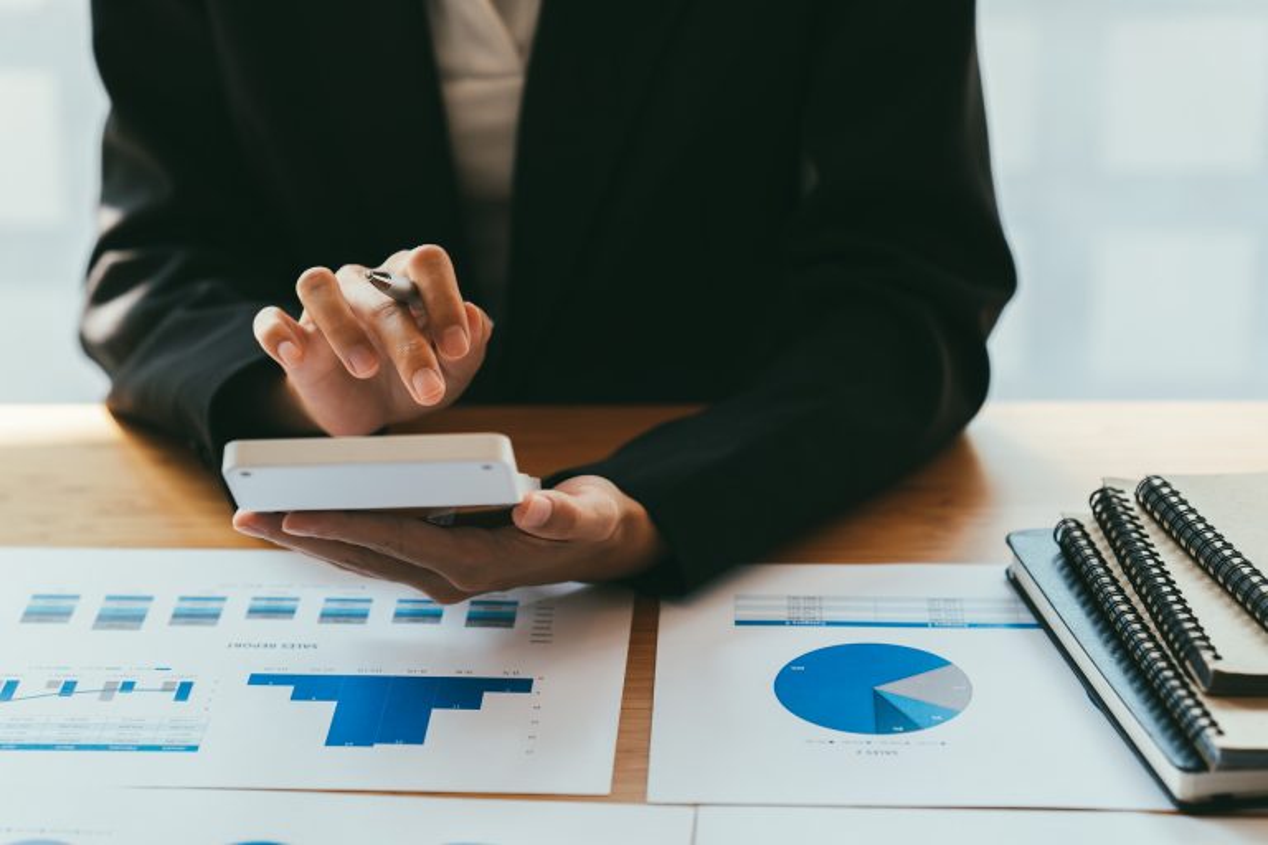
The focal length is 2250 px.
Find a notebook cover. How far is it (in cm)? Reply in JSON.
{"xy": [1100, 646], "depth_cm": 103.9}
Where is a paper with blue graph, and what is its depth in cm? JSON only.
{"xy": [875, 698], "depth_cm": 103.2}
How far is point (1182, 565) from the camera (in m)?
1.040
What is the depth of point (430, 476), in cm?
97.5
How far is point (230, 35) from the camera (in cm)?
139.1
